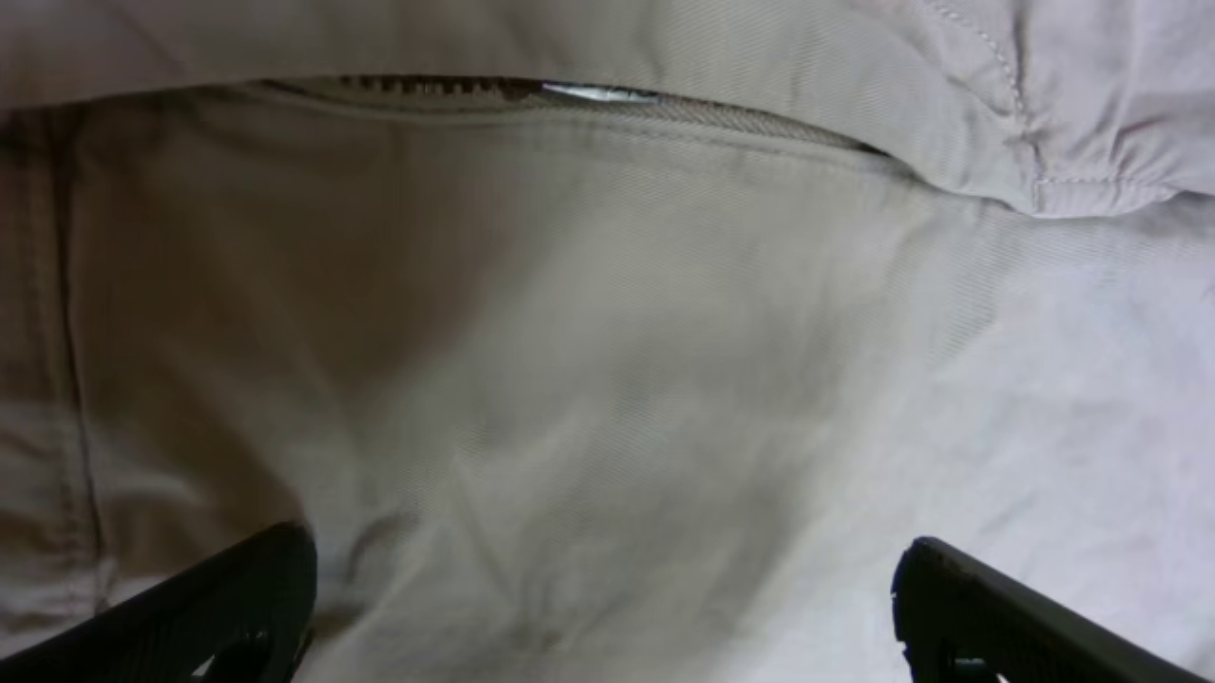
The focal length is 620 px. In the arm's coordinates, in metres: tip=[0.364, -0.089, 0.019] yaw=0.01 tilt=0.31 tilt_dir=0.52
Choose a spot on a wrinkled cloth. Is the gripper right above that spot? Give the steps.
Wrinkled cloth: pixel (617, 361)
Spot straight below the gripper: (566, 474)
Error right in the picture ≈ 0.010 m
Error up in the picture ≈ 0.022 m
Picture right, in the arm's axes = (cos(yaw), sin(yaw)) = (cos(0.01), sin(0.01)) = (1.000, 0.010)
Picture up, in the arm's axes = (-sin(yaw), cos(yaw)) = (-0.010, 1.000)
Move = error right × picture right + error up × picture up = 0.010 × (1.000, 0.010) + 0.022 × (-0.010, 1.000) = (0.010, 0.022) m
Target = tip + move = (0.364, -0.089) + (0.010, 0.022) = (0.374, -0.067) m
Length of the move = √(0.010² + 0.022²) = 0.024 m
Lined up (within 0.02 m)? 0.024 ≥ 0.02, so no
